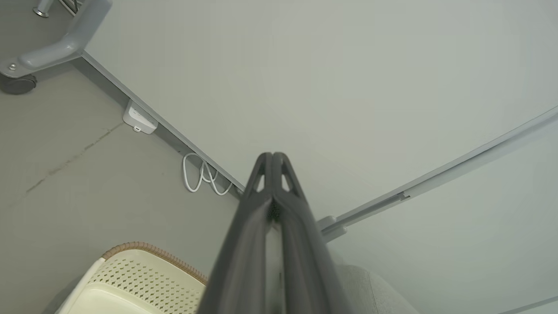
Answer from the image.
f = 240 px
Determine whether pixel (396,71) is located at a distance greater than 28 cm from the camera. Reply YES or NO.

YES

